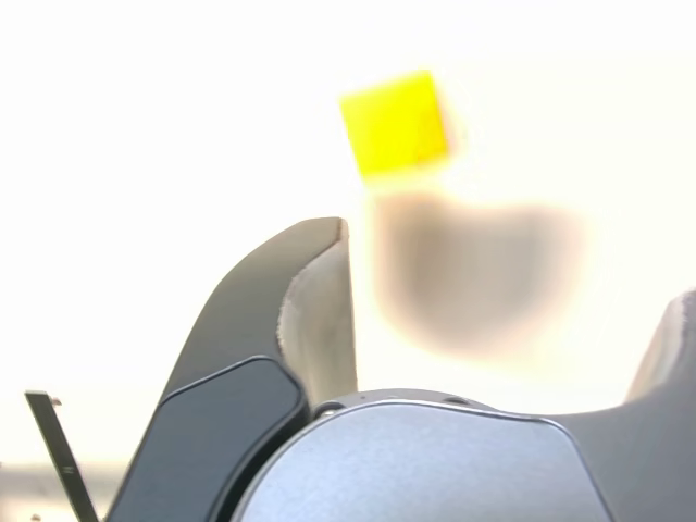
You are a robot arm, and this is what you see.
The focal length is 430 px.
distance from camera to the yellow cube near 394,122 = 21.3 centimeters
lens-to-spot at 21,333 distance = 29.3 centimeters
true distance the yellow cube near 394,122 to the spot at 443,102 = 2.5 centimeters
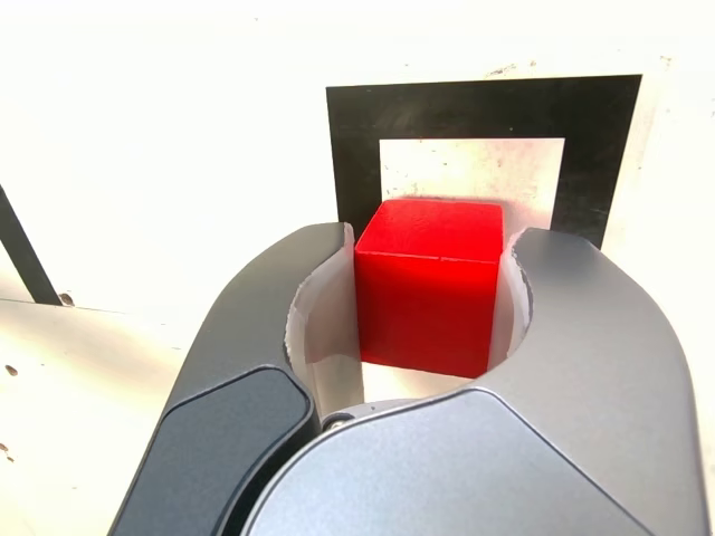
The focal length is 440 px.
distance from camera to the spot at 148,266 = 21.3 centimeters
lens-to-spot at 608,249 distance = 15.5 centimeters
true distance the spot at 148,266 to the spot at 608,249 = 20.1 centimeters
